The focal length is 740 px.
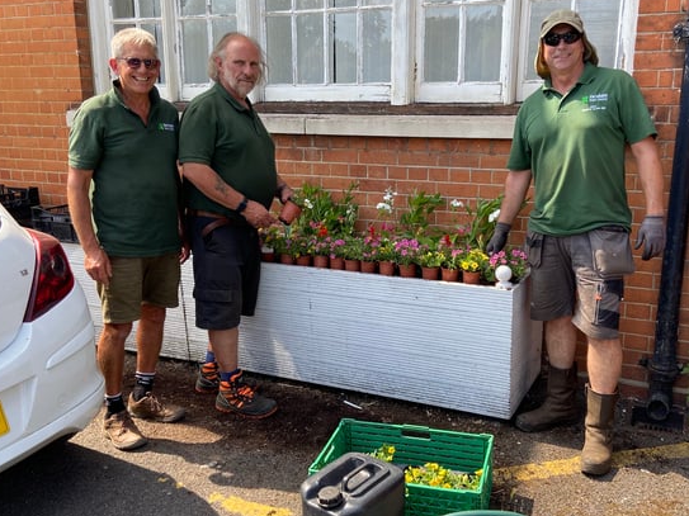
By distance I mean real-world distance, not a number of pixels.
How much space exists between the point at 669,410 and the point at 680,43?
6.78ft

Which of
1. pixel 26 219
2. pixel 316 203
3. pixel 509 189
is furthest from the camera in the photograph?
pixel 26 219

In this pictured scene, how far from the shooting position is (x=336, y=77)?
5.45m

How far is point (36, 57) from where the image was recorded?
6415mm

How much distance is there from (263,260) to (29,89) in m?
3.12

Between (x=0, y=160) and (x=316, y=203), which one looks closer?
(x=316, y=203)

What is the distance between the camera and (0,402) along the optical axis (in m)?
2.97

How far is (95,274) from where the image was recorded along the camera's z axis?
3.89m

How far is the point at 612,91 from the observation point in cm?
362

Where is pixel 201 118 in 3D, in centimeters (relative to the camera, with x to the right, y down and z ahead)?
(-76, -74, 398)

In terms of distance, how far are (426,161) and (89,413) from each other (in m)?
2.66

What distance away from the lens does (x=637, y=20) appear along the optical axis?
417 centimetres

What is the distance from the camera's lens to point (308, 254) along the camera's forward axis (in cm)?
473

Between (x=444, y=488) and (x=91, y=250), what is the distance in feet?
6.96

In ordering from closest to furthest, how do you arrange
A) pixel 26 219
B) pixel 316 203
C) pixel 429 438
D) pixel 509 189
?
pixel 429 438 < pixel 509 189 < pixel 316 203 < pixel 26 219

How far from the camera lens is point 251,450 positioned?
4.03 metres

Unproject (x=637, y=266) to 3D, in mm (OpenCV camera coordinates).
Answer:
(1764, 53, 4373)

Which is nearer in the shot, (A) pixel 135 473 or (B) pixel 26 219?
(A) pixel 135 473

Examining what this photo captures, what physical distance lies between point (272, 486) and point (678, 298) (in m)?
2.51

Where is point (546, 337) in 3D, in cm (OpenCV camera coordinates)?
(116, 46, 419)

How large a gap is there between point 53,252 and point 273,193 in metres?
1.37

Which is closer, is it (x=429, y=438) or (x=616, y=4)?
(x=429, y=438)

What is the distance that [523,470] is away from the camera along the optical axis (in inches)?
146
